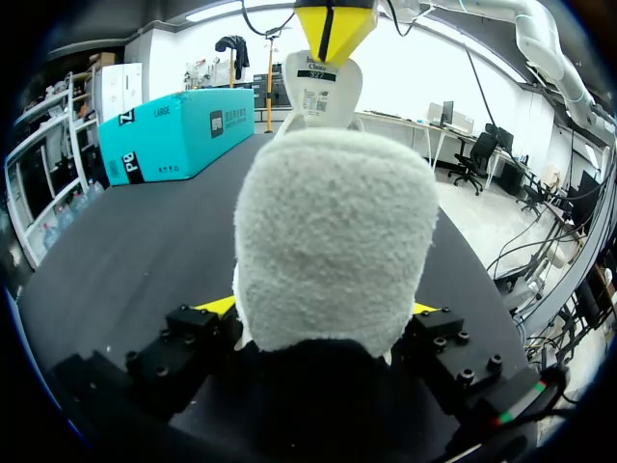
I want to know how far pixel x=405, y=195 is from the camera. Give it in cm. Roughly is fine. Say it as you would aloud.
Five centimetres
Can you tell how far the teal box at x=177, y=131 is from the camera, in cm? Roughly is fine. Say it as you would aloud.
Twenty-five centimetres
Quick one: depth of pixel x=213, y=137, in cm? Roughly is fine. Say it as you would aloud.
Thirty-six centimetres
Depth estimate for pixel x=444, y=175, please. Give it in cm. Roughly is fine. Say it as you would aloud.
Two hundred seventy-two centimetres
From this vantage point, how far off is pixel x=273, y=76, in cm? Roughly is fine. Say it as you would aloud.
Two hundred five centimetres
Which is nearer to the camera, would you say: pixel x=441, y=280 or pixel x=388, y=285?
Pixel x=388, y=285
